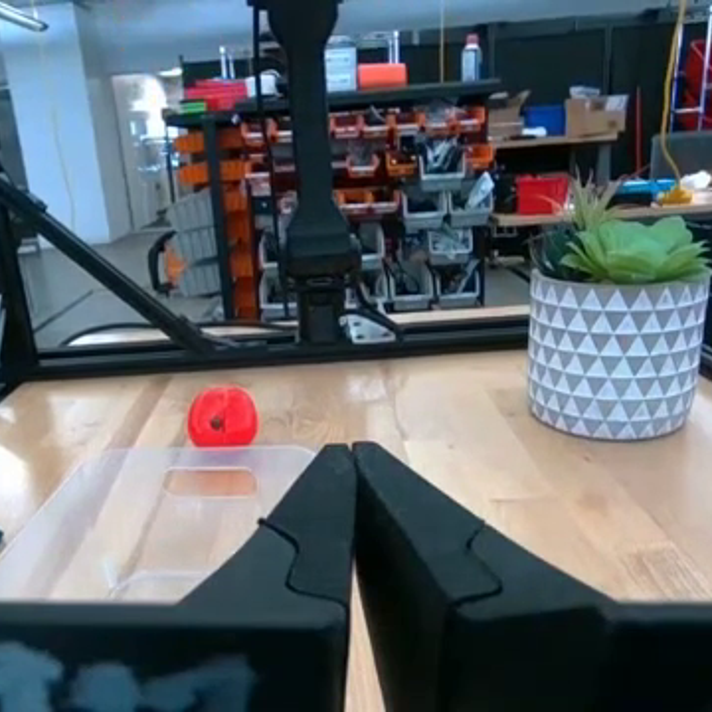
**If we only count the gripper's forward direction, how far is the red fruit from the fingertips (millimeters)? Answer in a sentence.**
The remaining forward travel before the fingers are even with the red fruit is 377 mm.

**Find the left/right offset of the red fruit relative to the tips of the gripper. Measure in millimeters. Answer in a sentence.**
The left/right displacement of the red fruit relative to the tool tip is 66 mm left.

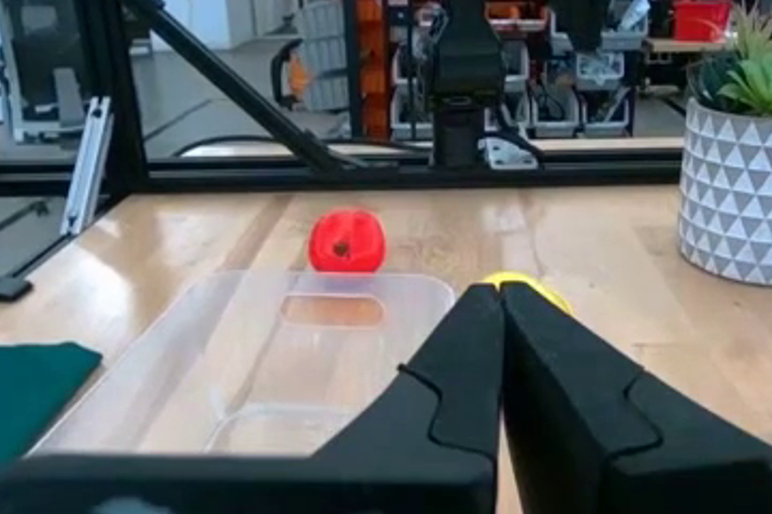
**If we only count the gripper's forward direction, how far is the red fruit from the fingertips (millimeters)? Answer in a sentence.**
The remaining forward travel before the fingers are even with the red fruit is 385 mm.

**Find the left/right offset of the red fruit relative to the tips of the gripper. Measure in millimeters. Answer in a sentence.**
The left/right displacement of the red fruit relative to the tool tip is 73 mm left.

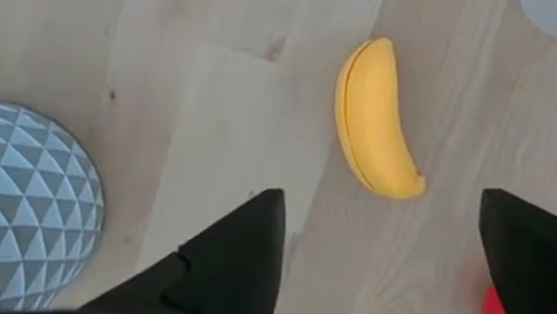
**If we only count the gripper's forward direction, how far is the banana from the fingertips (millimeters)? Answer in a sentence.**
The remaining forward travel before the fingers are even with the banana is 155 mm.

